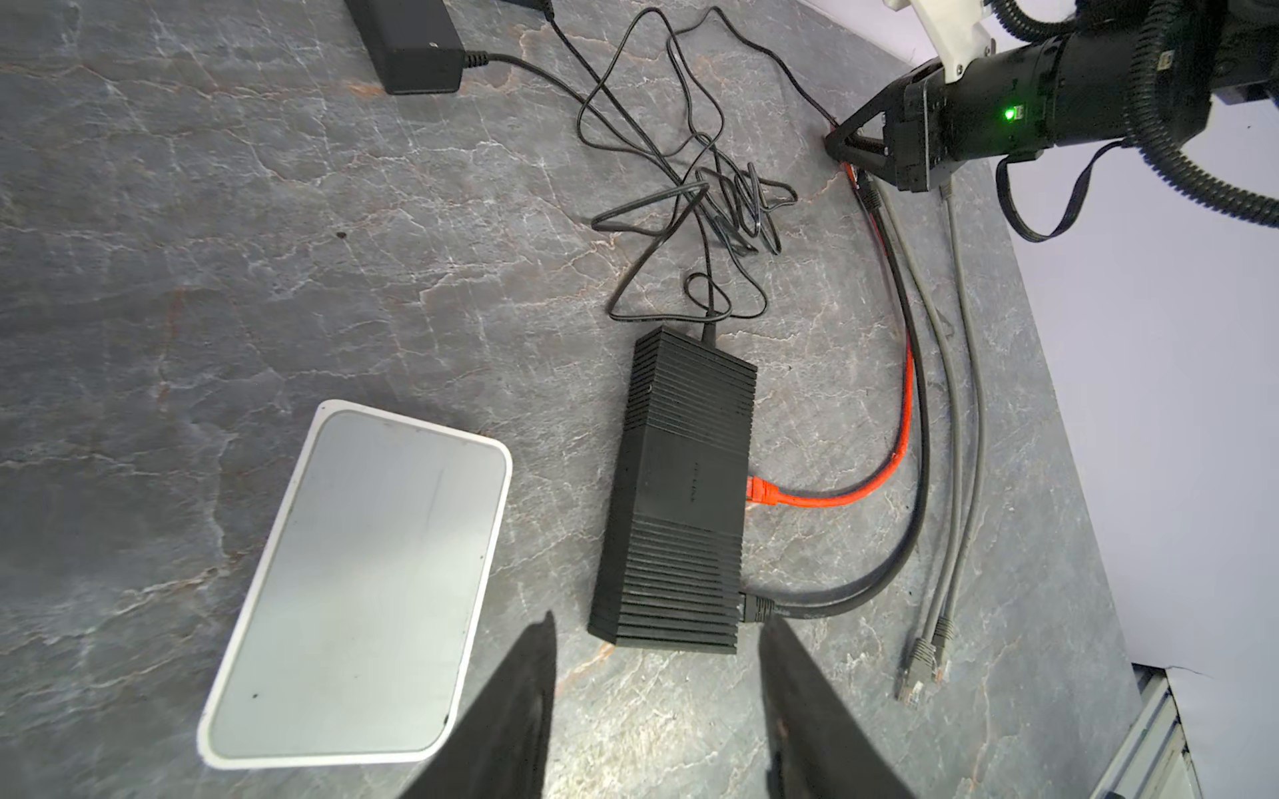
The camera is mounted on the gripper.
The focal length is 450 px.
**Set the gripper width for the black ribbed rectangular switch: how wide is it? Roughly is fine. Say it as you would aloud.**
seven centimetres

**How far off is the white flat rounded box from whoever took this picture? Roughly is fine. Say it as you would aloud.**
fifteen centimetres

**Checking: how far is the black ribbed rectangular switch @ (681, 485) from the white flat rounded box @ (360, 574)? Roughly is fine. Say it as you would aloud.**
thirteen centimetres

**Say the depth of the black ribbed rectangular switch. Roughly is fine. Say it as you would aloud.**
twenty-two centimetres

